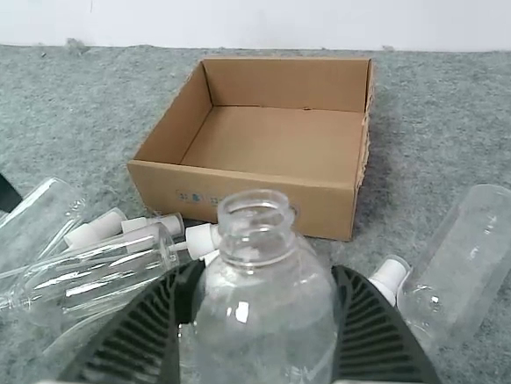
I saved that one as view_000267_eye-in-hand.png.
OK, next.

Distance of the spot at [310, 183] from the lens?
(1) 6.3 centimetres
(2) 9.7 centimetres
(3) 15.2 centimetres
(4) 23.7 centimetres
4
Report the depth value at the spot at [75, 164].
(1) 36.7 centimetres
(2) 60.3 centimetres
1
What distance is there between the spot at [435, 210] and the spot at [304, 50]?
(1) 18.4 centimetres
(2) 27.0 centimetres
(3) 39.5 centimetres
2
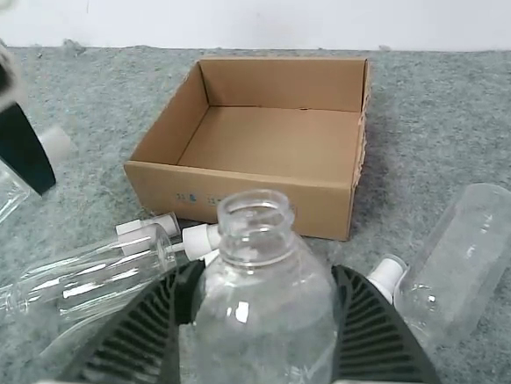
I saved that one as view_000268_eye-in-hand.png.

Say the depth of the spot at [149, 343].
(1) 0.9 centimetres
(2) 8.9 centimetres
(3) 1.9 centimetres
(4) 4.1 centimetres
2
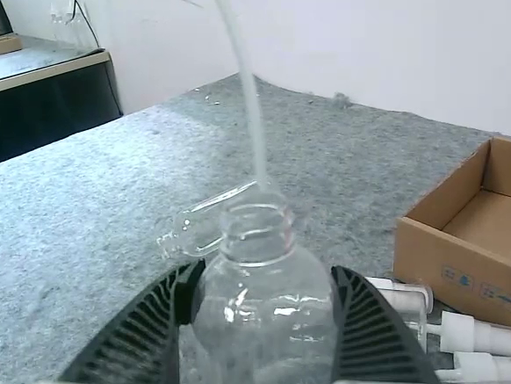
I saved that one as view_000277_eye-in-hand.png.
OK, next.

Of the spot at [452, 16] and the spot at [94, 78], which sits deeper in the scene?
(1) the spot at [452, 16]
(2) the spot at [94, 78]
2
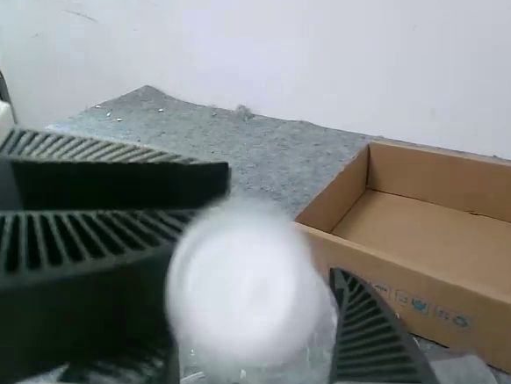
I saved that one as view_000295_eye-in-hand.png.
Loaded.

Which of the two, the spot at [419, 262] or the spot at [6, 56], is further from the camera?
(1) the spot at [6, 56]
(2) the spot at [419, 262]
1
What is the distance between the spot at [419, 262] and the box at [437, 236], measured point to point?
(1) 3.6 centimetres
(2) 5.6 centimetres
1
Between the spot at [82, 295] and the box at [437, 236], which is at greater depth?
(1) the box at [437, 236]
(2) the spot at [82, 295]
1
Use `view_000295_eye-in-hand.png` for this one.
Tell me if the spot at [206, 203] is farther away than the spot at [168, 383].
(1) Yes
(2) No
1
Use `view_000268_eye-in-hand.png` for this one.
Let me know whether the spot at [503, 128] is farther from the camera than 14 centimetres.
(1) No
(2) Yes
2
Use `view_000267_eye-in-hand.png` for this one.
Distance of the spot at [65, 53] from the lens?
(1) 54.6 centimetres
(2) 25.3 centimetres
1
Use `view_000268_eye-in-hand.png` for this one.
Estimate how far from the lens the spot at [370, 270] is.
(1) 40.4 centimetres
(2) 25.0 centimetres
2
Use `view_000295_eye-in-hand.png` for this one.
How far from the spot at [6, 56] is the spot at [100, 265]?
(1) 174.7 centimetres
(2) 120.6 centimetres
2
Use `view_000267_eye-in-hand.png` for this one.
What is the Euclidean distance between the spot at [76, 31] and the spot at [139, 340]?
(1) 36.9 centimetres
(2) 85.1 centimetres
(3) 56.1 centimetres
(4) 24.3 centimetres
3
